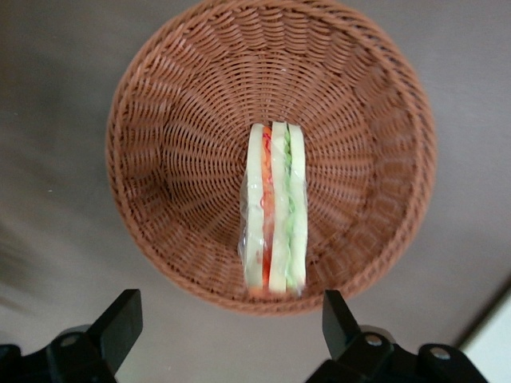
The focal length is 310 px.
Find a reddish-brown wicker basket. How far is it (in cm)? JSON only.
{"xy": [184, 152], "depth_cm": 32.1}
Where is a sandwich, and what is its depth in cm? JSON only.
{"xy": [275, 210], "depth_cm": 24.5}
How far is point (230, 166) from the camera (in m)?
0.317
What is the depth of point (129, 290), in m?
0.144
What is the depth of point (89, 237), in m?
0.382
